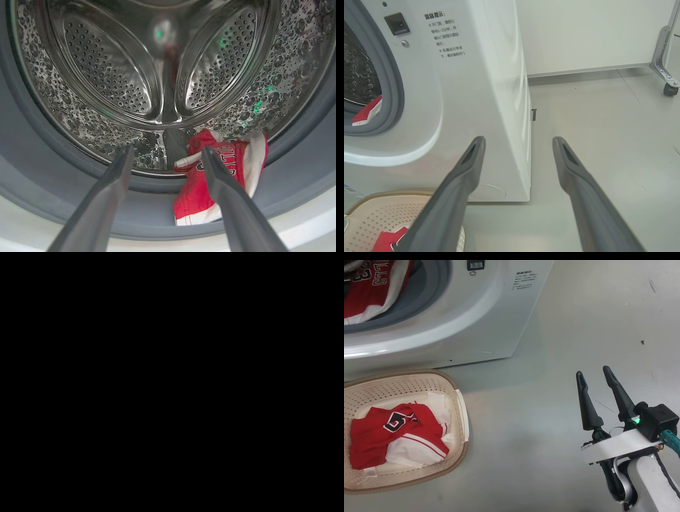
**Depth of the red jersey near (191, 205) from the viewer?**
Its depth is about 181 millimeters.

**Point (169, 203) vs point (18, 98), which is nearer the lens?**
That would be point (18, 98).

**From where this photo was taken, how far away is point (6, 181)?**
It's roughly 95 millimeters from the lens.

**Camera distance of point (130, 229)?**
Its depth is about 153 millimeters.

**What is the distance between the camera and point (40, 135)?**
Its depth is about 133 millimeters.

